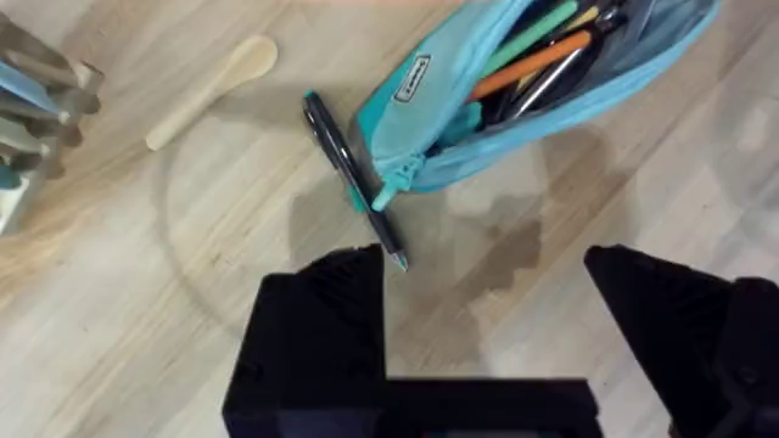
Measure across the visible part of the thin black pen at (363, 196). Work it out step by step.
Physical size: about 14.3 cm
Edge pixels: (305, 95), (405, 269)
Size in pixels = sqrt((405 - 305)^2 + (269 - 95)^2) = 201 px
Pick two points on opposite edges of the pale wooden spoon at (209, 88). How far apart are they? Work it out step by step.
Physical size: about 10.8 cm
Edge pixels: (146, 135), (276, 41)
Size in pixels = sqrt((276 - 146)^2 + (135 - 41)^2) = 160 px
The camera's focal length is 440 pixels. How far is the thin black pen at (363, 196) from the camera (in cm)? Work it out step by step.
Distance from the camera = focal length * physical size / size in pixels = 440 * 14.3 / 201 = 31.3 cm
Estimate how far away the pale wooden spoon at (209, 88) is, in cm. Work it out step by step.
Distance from the camera = focal length * physical size / size in pixels = 440 * 10.8 / 160 = 29.7 cm
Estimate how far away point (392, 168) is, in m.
0.27
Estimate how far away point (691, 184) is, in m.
0.35
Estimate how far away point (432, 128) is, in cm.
23.3
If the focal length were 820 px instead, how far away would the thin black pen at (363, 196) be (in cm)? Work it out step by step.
Distance from the camera = focal length * physical size / size in pixels = 820 * 14.3 / 201 = 58.3 cm
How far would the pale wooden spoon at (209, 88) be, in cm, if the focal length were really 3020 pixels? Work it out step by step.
Distance from the camera = focal length * physical size / size in pixels = 3020 * 10.8 / 160 = 203.9 cm
